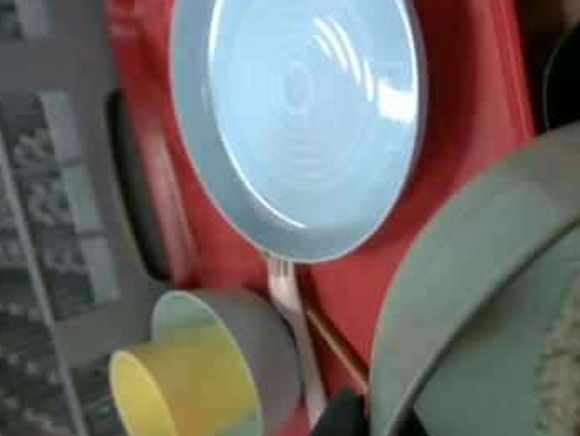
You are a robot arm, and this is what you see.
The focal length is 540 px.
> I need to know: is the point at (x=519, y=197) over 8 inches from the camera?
No
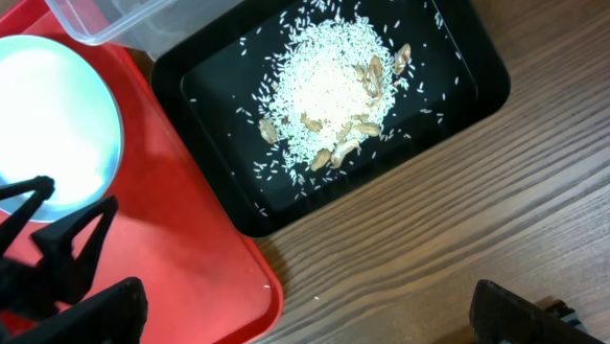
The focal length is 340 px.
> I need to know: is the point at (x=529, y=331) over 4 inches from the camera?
No
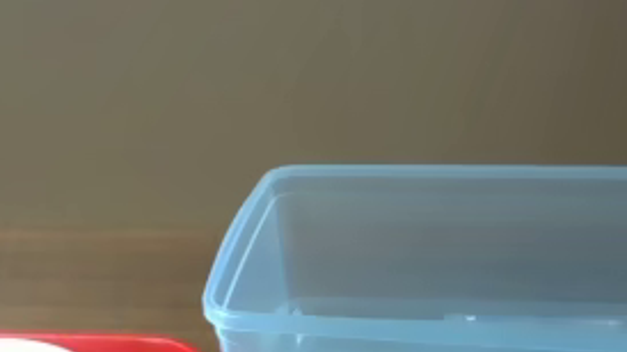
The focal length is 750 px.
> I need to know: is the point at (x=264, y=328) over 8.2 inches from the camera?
Yes
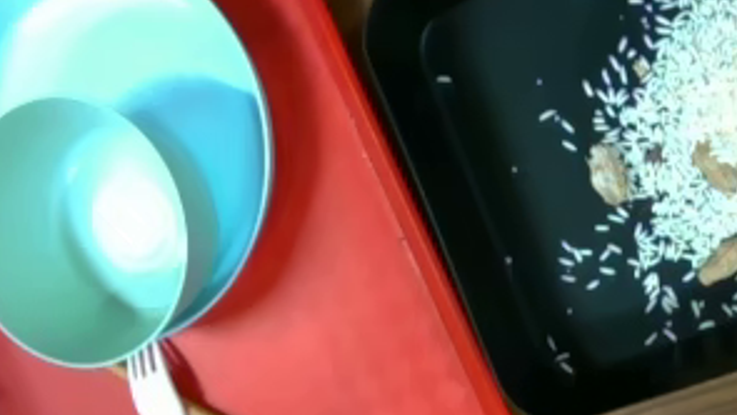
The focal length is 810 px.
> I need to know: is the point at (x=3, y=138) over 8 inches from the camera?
Yes
